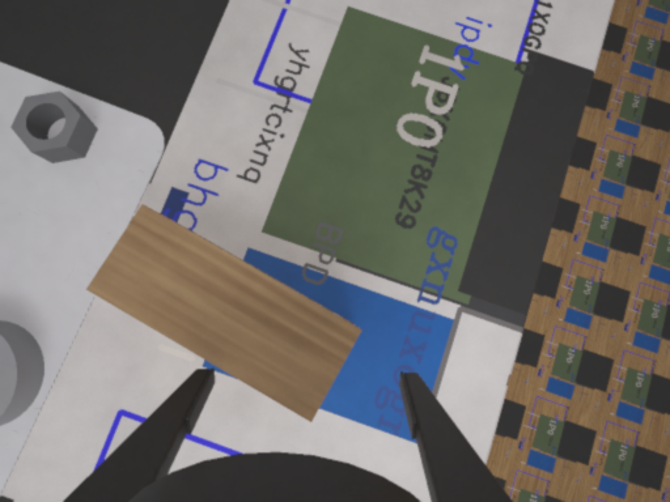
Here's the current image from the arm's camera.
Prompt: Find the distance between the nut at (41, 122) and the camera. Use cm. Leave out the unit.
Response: 22.2

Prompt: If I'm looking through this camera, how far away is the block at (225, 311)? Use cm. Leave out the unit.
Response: 15.8

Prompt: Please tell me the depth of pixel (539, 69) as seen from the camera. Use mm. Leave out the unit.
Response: 242

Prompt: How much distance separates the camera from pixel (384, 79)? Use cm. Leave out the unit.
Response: 23.9

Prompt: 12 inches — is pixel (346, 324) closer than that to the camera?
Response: yes

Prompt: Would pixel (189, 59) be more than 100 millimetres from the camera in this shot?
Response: yes

